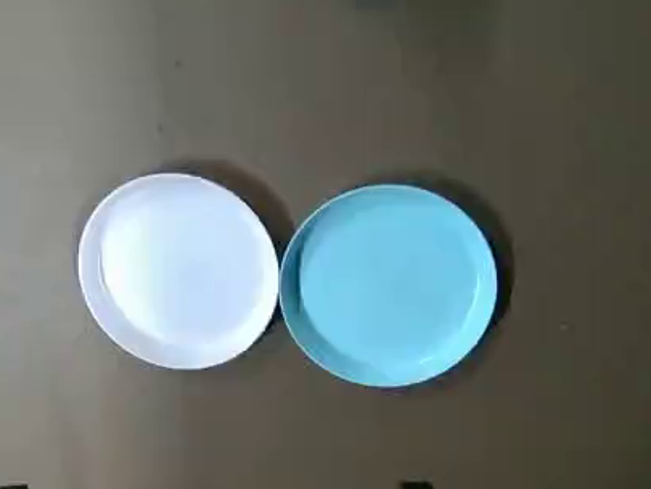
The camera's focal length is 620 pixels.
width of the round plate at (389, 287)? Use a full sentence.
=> The estimated width of the round plate at (389, 287) is 7.2 inches.
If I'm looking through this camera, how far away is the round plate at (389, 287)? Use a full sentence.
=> The depth at the round plate at (389, 287) is 21.5 inches.
